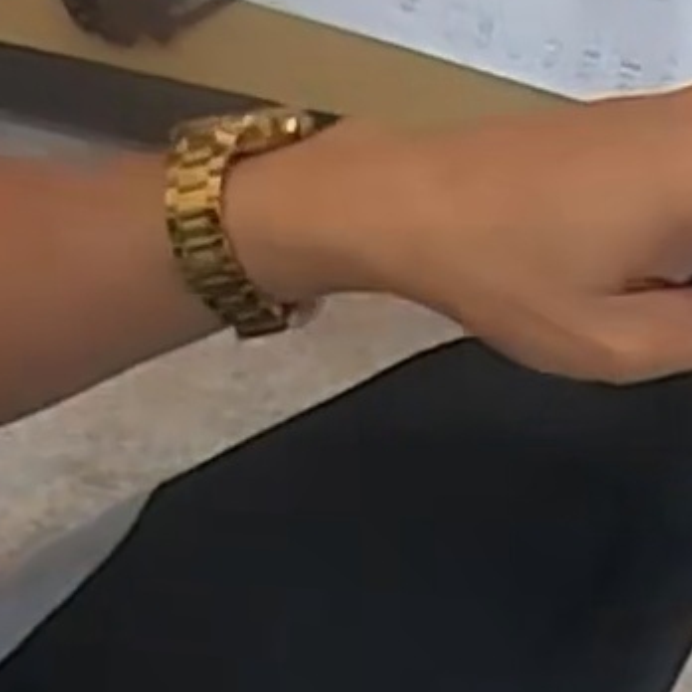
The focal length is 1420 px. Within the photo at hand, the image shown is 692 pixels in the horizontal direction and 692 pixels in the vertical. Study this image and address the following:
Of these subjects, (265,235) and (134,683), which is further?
(134,683)

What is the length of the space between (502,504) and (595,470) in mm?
34

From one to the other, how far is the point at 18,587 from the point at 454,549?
0.570 feet

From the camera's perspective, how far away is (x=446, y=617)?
49.6 cm

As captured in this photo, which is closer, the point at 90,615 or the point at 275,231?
the point at 275,231

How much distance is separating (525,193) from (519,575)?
181 mm

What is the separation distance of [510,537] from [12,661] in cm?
18.9

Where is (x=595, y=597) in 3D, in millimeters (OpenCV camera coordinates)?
(84, 85, 485)

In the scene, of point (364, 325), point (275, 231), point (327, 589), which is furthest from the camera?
point (364, 325)

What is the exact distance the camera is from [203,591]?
0.53 metres

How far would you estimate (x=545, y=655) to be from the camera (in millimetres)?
490

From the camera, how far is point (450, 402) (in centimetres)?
55.8

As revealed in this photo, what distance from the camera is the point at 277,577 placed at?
20.44 inches

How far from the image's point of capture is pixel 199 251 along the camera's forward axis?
38.8 cm

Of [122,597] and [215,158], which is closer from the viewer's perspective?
[215,158]

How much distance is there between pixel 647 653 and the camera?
0.53 m

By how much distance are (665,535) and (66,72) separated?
1.301 feet

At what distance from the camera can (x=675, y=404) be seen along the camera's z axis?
511 mm

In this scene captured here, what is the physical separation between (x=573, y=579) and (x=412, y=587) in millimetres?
56

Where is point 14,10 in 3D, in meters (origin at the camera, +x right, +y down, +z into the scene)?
(-0.171, -0.173, 0.727)

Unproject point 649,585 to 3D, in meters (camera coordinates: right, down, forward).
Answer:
(0.107, 0.084, 0.505)

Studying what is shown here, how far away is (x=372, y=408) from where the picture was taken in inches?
22.71

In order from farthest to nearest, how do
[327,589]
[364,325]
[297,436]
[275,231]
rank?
[364,325], [297,436], [327,589], [275,231]
